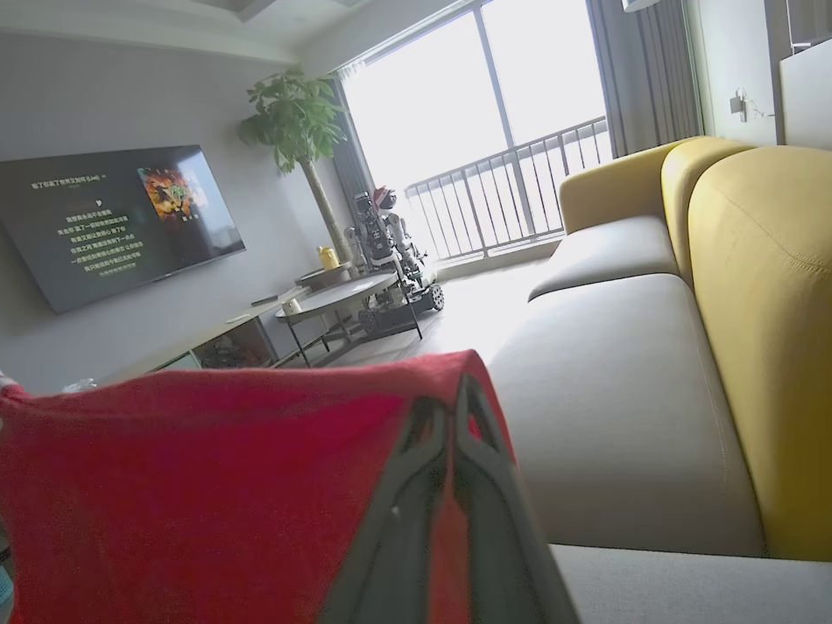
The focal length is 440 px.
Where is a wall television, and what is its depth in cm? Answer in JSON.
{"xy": [113, 220], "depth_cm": 229.9}
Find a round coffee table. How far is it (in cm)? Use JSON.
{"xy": [340, 301], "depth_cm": 245.1}
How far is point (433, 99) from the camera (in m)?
3.711
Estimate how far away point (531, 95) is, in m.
3.447
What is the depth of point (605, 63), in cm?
305.5
